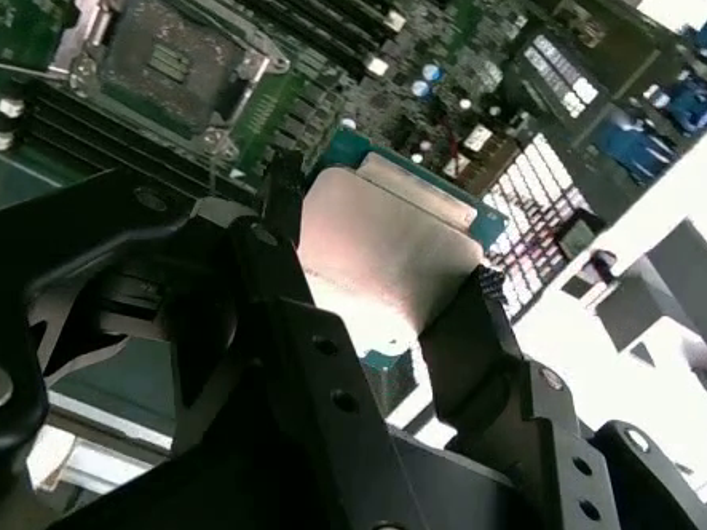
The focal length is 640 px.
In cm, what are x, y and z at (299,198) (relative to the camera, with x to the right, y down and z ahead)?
(-1.1, -1.4, 13.2)

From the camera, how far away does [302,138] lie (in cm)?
33.9

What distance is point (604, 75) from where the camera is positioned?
0.231 meters

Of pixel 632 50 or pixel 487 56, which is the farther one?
pixel 487 56

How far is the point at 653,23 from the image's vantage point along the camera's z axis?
22.2cm

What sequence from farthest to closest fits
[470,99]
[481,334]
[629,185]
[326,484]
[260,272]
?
[470,99] > [629,185] > [481,334] > [260,272] > [326,484]

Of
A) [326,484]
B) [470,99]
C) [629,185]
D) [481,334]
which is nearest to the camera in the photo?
[326,484]

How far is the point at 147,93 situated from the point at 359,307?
22.3cm

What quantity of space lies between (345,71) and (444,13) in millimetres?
54

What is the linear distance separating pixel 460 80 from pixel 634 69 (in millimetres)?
117

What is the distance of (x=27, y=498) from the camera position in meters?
0.063

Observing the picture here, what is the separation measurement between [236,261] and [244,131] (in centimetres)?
25.0

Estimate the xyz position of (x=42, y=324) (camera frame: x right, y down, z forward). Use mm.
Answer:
(-43, 8, 86)

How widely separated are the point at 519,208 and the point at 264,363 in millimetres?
215

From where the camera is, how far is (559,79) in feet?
0.862

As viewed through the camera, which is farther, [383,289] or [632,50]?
[632,50]

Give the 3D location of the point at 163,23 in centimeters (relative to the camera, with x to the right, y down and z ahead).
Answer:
(-9.2, -11.6, 30.5)

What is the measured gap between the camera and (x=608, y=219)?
0.206 meters

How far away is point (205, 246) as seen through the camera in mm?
108

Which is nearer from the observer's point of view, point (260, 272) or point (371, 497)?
point (371, 497)

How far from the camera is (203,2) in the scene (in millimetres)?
301

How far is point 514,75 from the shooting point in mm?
315

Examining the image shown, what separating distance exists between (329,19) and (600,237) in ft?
0.574
